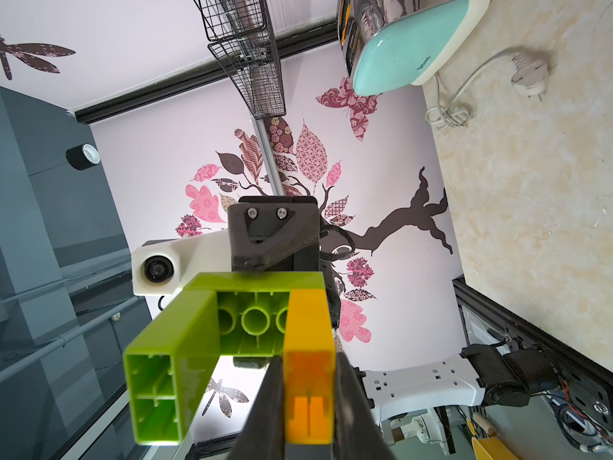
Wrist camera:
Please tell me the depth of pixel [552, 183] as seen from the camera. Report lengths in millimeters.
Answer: It's roughly 373 mm from the lens.
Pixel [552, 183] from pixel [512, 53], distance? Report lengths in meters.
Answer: Around 0.187 m, point to point.
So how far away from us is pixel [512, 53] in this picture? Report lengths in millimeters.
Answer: 369 mm, roughly.
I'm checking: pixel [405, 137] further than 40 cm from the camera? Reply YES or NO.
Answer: YES
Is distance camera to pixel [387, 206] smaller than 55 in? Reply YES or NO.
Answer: YES
